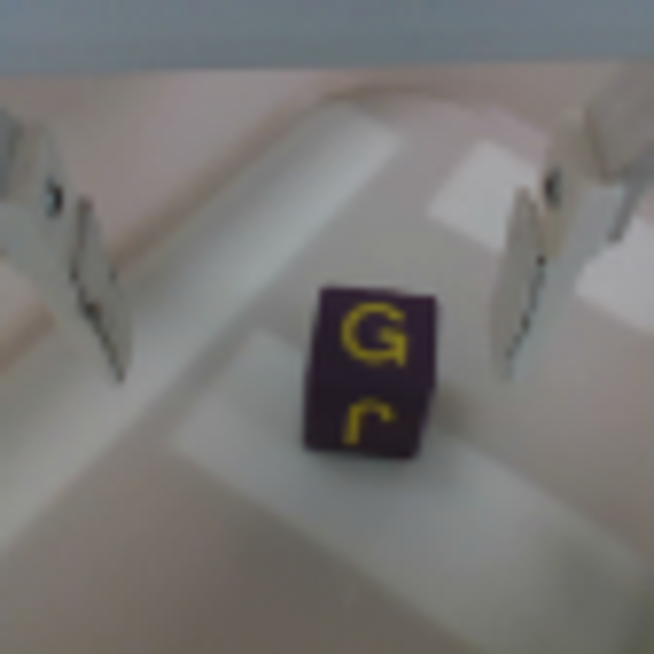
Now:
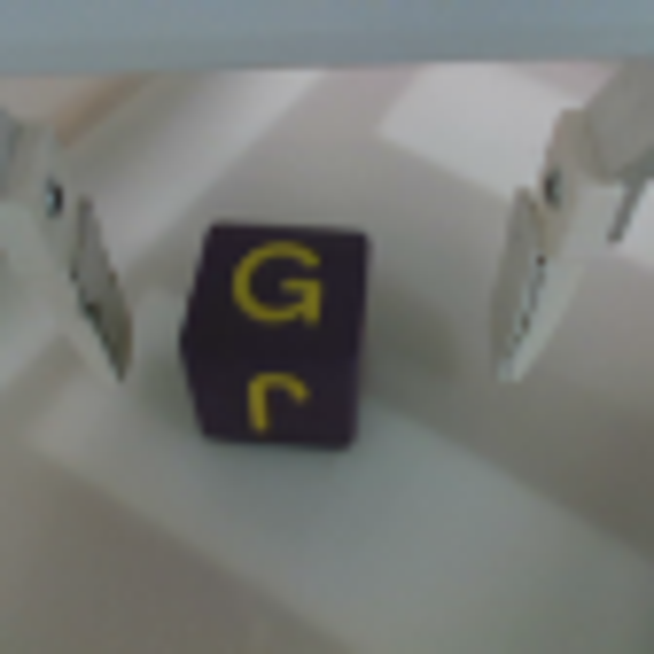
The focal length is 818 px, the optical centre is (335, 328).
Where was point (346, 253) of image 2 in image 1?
[424, 312]
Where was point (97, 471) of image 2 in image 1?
[223, 470]
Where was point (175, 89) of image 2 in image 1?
[270, 171]
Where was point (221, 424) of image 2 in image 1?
[321, 438]
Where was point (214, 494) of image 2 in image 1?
[312, 492]
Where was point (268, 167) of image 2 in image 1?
[346, 237]
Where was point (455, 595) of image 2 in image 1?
[498, 576]
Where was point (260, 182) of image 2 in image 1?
[340, 250]
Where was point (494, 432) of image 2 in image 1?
[527, 454]
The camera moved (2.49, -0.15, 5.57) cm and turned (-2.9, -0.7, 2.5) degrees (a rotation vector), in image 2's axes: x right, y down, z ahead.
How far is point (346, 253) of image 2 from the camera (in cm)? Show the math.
Same point in image 1: (424, 312)
Lens distortion: small
With the camera's turn undone = (424, 312) rotated by (2.9, 0.7, -2.5) degrees = (433, 266)
Disparity in x = 433 − 346 = 87 px
Pixels from centre = 433 − 335 = 98 px
Depth = (focal length × move right − pixels from centre × move ahead) / disparity = (818 × 2.49 − 98 × 5.57) / 87 = (2036.82 − 545.86) / 87 = 1490.96 / 87 = 17.1 cm
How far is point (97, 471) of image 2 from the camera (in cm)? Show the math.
Same point in image 1: (223, 470)
Lens distortion: small
With the camera's turn undone = (223, 470) rotated by (2.9, 0.7, -2.5) degrees = (239, 432)
Disparity in x = 239 − 97 = 142 px
Pixels from centre = 239 − 335 = -96 px
Depth = (focal length × move right − pixels from centre × move ahead) / disparity = (818 × 2.49 − (-96) × 5.57) / 142 = (2036.82 − (-534.72)) / 142 = 2571.54 / 142 = 18.1 cm
